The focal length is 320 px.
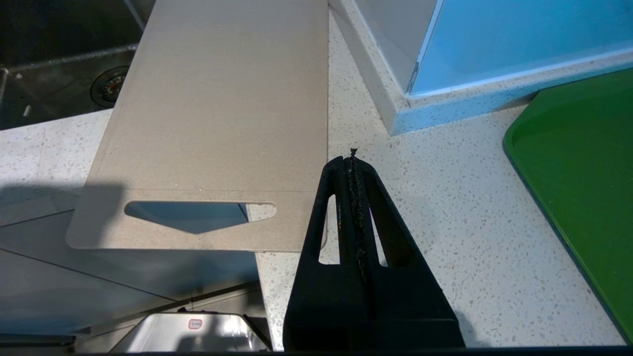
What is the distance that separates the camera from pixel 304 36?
42.1 cm

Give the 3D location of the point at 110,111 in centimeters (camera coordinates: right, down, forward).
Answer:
(-25.2, -8.2, 37.6)

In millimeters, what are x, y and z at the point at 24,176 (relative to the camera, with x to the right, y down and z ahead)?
(-319, -3, 337)

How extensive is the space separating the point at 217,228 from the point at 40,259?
1.222ft

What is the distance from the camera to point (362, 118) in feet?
1.196

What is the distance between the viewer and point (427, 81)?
1.017 ft

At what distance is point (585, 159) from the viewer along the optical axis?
336 millimetres

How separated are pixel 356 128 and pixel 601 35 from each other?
0.264 m

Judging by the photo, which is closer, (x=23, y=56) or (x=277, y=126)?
(x=277, y=126)

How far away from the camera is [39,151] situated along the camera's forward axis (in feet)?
1.154

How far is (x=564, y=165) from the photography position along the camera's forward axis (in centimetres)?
33.4

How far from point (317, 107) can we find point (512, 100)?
0.221m

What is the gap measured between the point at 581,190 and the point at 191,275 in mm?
799

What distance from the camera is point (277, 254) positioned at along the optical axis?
0.294 meters

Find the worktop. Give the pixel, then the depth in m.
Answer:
(445, 222), 0.305 m

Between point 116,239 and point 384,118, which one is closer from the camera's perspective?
point 116,239

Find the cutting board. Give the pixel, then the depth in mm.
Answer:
(217, 123), 360 mm

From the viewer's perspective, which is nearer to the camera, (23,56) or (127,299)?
(23,56)

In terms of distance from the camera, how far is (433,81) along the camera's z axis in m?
0.311
